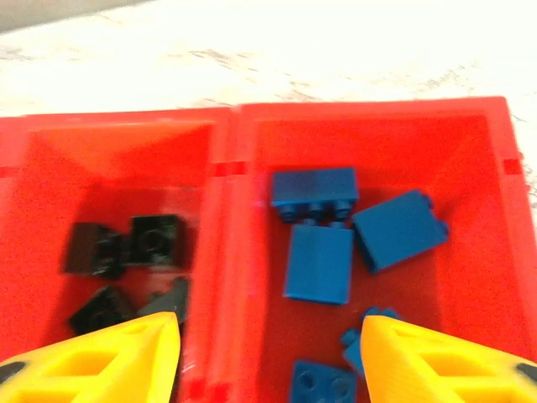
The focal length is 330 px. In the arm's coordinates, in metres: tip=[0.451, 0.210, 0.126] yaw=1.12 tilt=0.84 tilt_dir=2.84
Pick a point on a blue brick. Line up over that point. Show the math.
Blue brick: at (317, 382)
Where the gripper would land: (299, 338)
Offset right in the picture ≈ 0.010 m
Offset up in the picture ≈ -0.020 m
Picture right, in the arm's axes = (cos(yaw), sin(yaw)) = (cos(1.12), sin(1.12)) = (0.436, 0.900)
Picture up, in the arm's axes = (-sin(yaw), cos(yaw)) = (-0.900, 0.436)
Move = offset right * picture right + offset up * picture up = 0.010 * (0.436, 0.900) + (-0.020) * (-0.900, 0.436) = (0.022, 0.000) m
Target = tip + move = (0.451, 0.210) + (0.022, 0.000) = (0.473, 0.210) m
Length of the move = sqrt(0.022^2 + 0.000^2) = 0.022 m
Already lined up (within 0.02 m)? 0.022 >= 0.02, so no
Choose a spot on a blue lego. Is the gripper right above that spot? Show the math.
Blue lego: at (396, 230)
Where the gripper would land: (299, 338)
Offset right in the picture ≈ 0.054 m
Offset up in the picture ≈ 0.053 m
Picture right, in the arm's axes = (cos(yaw), sin(yaw)) = (cos(1.12), sin(1.12)) = (0.436, 0.900)
Picture up, in the arm's axes = (-sin(yaw), cos(yaw)) = (-0.900, 0.436)
Move = offset right * picture right + offset up * picture up = 0.054 * (0.436, 0.900) + 0.053 * (-0.900, 0.436) = (-0.024, 0.072) m
Target = tip + move = (0.451, 0.210) + (-0.024, 0.072) = (0.427, 0.282) m
Length of the move = sqrt((-0.024)^2 + 0.072^2) = 0.076 m
Lined up (within 0.02 m)? 0.076 >= 0.02, so no
